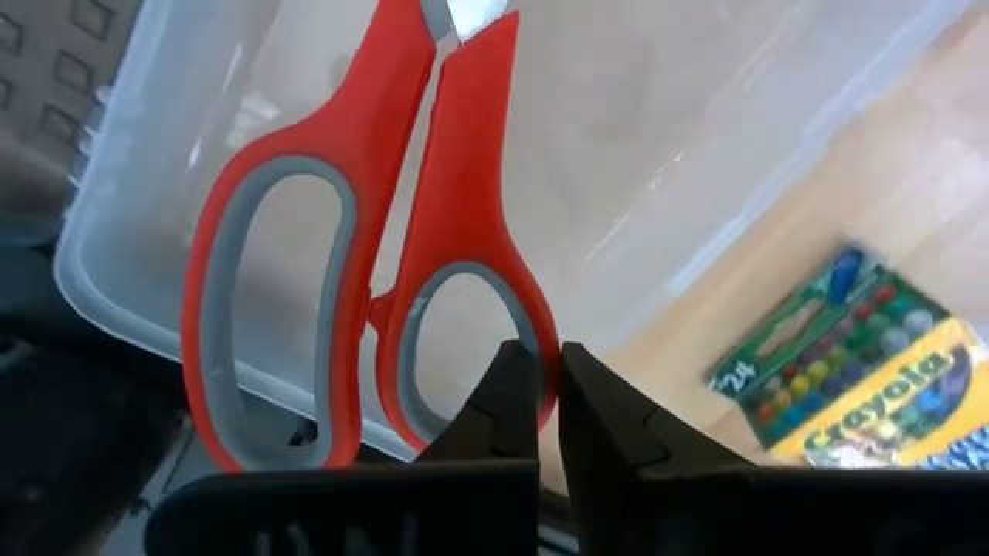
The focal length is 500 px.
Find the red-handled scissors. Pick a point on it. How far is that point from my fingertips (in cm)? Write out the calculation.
Where the fingertips would meet: at (545, 370), depth ≈ 11.0 cm
Red-handled scissors: at (345, 145), depth ≈ 8.9 cm
Ahead = object depth - fingertip depth = 8.9 - 11.0 = -2.1 cm
Right of the fingertips ≈ -3.8 cm
Down from the fingertips ≈ -4.4 cm
Total distance = √(ahead² + right² + down²) = √((-2.1)² + (-3.8)² + (-4.4)²) = 6.2 cm
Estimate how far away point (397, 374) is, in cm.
9.9
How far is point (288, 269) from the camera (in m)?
0.17
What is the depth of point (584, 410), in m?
0.08
